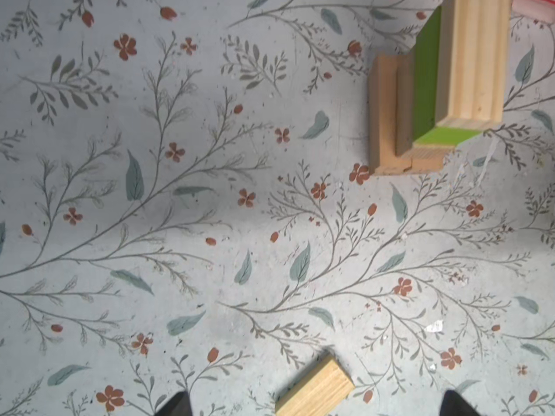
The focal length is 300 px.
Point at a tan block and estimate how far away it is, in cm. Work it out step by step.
Position in the image: (324, 386)
Edges: (299, 382), (328, 412)
Apparent size = √((328 - 299)² + (412 - 382)²) = 42 px
True size ≈ 3.3 cm
Depth = focal length × true size / apparent size = 300 × 3.3 / 42 = 23.6 cm
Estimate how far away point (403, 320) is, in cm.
25.3
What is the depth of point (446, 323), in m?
0.257
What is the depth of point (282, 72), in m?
0.233
